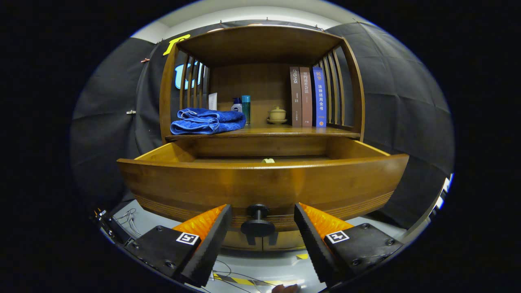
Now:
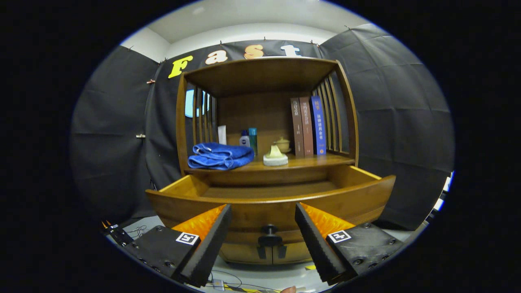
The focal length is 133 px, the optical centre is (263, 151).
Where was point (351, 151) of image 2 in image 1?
[355, 124]
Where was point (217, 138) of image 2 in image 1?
[207, 106]
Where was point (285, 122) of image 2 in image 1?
[282, 93]
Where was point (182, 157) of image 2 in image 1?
[164, 124]
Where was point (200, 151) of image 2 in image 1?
[185, 116]
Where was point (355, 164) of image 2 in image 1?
[360, 139]
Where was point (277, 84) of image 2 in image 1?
[277, 53]
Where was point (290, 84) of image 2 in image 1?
[290, 54]
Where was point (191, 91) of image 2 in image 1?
[185, 64]
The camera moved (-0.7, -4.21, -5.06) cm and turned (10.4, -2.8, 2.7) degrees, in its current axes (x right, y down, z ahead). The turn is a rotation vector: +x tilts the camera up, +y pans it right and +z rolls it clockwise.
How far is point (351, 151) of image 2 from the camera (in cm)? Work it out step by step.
Same point in image 1: (355, 124)
Lens distortion: too large to triangulate
Depth by eye ≈ 34.2 cm
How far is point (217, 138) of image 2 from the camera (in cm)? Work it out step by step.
Same point in image 1: (207, 106)
Lens distortion: too large to triangulate
Depth by eye ≈ 65.0 cm
